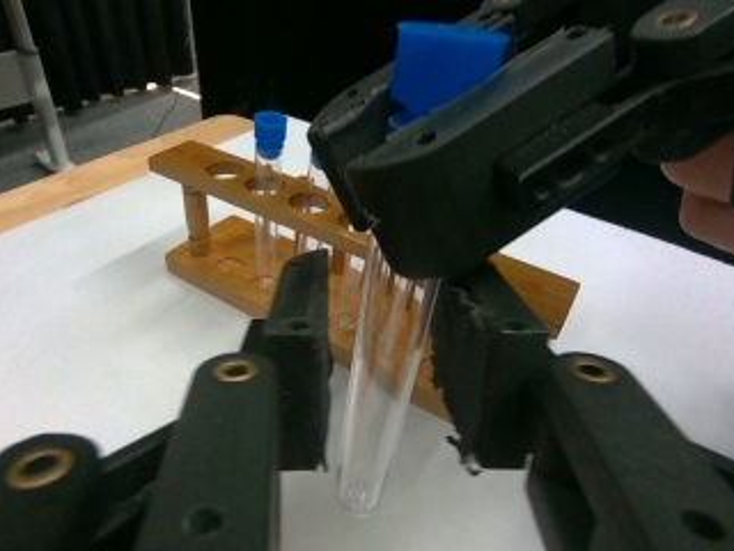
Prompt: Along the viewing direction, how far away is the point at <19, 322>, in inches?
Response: It's about 11 inches away.

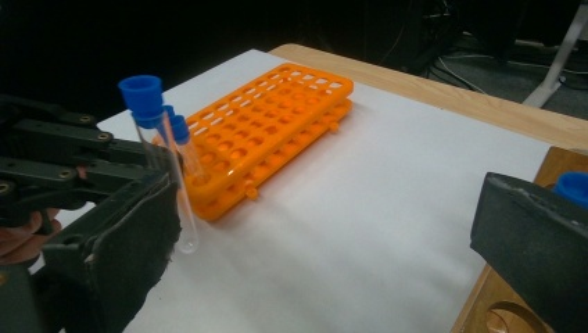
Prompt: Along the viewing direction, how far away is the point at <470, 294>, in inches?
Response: It's about 8 inches away.

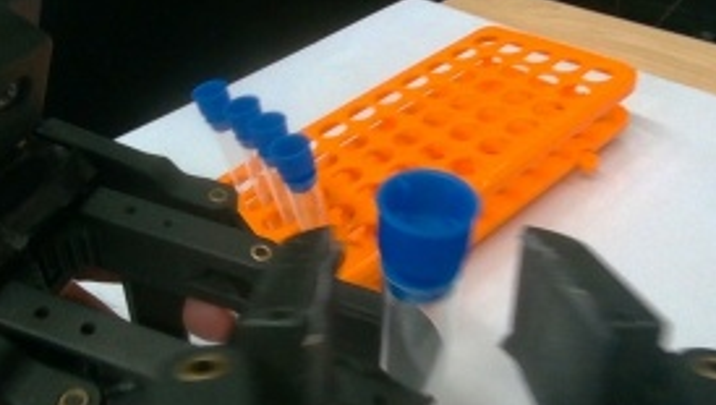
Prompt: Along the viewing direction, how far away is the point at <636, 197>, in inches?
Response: It's about 13 inches away.

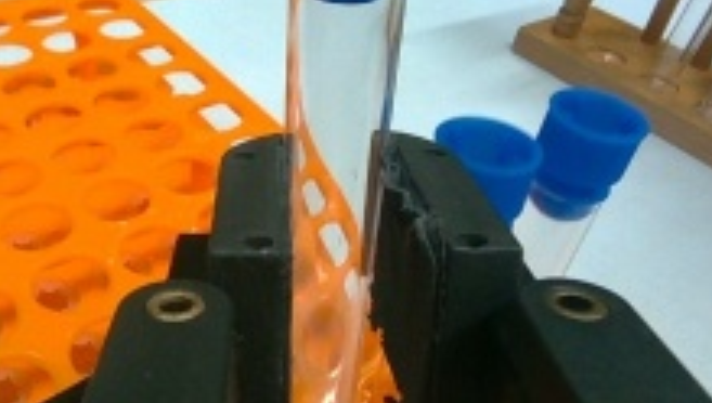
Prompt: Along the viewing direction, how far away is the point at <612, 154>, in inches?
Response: It's about 5 inches away.

